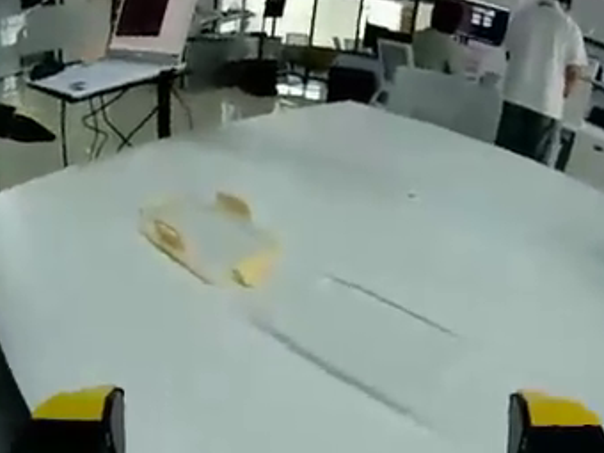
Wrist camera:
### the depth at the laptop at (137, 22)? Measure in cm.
76.8

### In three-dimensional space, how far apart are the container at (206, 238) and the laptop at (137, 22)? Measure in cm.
68.6

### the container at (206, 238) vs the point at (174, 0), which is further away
point at (174, 0)

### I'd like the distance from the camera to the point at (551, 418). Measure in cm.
7.6

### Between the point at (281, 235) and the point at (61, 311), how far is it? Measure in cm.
27.1

